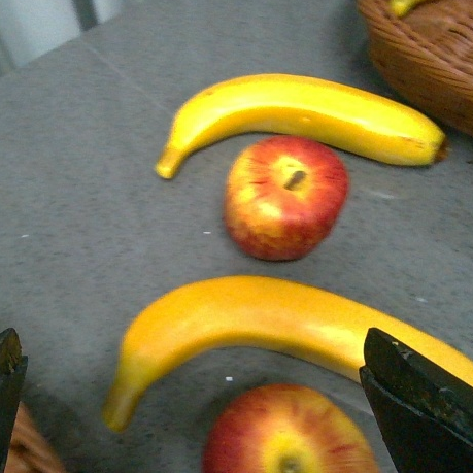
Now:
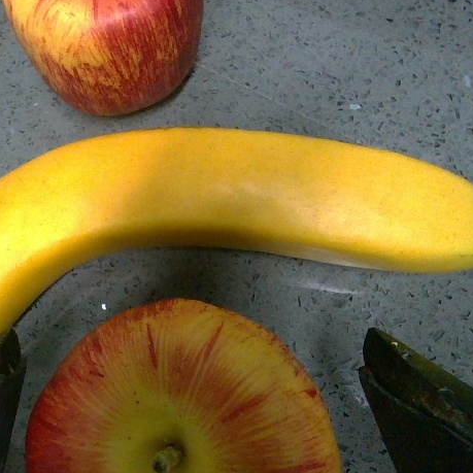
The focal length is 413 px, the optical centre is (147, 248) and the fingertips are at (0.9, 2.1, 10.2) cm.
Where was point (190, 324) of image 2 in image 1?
[315, 401]
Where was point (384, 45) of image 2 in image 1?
[449, 266]
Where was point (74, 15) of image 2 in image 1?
[272, 211]
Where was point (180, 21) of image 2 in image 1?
[327, 227]
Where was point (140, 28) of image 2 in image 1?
[307, 228]
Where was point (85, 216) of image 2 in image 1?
[246, 321]
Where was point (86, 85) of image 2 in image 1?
[258, 242]
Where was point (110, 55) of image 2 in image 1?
[283, 235]
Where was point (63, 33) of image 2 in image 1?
[261, 217]
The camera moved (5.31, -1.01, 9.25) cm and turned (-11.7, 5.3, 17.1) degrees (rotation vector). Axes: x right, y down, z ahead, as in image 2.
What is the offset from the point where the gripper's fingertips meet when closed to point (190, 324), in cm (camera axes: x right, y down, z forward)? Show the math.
Same point in image 1: (315, 401)
Lens distortion: small
Without the rotation = (315, 401) rotated by (11.7, -5.3, -17.1) degrees = (289, 263)
Shift in x = 289 - 190 = 99 px
Pixels from centre = 289 - 147 = 142 px
Depth = (focal length × move right - pixels from centre × move ahead) / shift = (413 × 5.31 - 142 × 9.25) / 99 = (2193.03 - 1313.5) / 99 = 879.53 / 99 = 8.9 cm
Right of the camera = (x - centre x) × depth / focal length = (190 - 147) × 8.9 / 413 = 0.9 cm
Down from the camera = (y - centre y) × depth / focal length = (324 - 248) × 8.9 / 413 = 1.6 cm
Offset = (right, down, depth) - fingertips = (0.9, 1.6, 8.9) - (0.9, 2.1, 10.2) = (0.0, -0.5, -1.3) cm
If I closed now, would that point be between the fingertips? maybe
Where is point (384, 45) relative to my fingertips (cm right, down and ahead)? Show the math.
Same point in image 1: (449, 266)
Lens distortion: small
Without the rotation = (449, 266) rotated by (11.7, -5.3, -17.1) degrees = (383, 101)
Shift in y = 101 - 45 = 56 px
Pixels from centre = 101 - 248 = -147 px
Depth = (focal length × move down - pixels from centre × move ahead) / shift = (413 × (-1.01) - (-147) × 9.25) / 56 = (-417.13 - (-1359.75)) / 56 = 942.62 / 56 = 16.8 cm
Right of the camera ≈ 9.8 cm
Down from the camera ≈ -8.4 cm
Offset = (right, down, depth) - fingertips = (9.8, -8.4, 16.8) - (0.9, 2.1, 10.2) = (8.9, -10.5, 6.6) cm
If I closed now, would that point be between the fingertips? no
